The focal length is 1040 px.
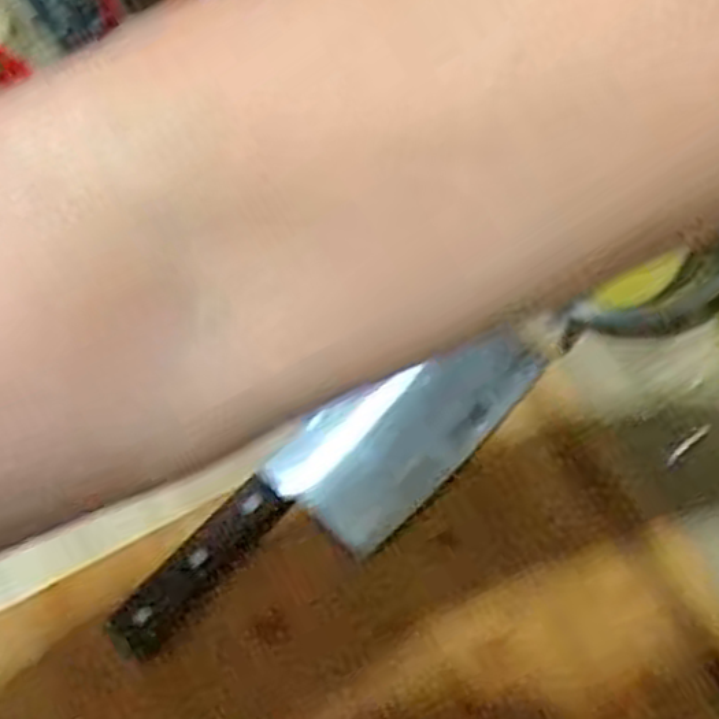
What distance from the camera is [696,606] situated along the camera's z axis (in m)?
0.561

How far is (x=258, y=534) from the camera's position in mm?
573

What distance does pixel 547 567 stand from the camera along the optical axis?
22.92 inches

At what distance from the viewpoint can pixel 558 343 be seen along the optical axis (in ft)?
2.127

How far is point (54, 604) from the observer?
1.818 ft

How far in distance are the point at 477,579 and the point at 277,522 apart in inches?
4.67

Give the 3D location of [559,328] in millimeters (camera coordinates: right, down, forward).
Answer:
(121, -19, 649)

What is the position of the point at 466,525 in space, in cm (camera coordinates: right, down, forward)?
(6.1, 9.5, 59.8)

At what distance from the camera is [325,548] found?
22.81 inches

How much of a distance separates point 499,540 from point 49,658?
26.0 centimetres

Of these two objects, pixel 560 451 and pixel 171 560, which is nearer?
pixel 171 560

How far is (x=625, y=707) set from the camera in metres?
0.554

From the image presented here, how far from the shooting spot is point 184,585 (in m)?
0.559

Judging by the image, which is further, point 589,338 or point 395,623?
point 589,338

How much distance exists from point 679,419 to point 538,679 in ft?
0.623

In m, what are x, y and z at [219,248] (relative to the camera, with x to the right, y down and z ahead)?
(-0.023, -0.018, 0.172)

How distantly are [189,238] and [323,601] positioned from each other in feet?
1.409

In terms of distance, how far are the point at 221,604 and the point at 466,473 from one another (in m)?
0.161

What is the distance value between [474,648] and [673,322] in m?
0.246

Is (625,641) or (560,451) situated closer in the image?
(625,641)

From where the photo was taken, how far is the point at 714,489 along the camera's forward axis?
63.2 cm
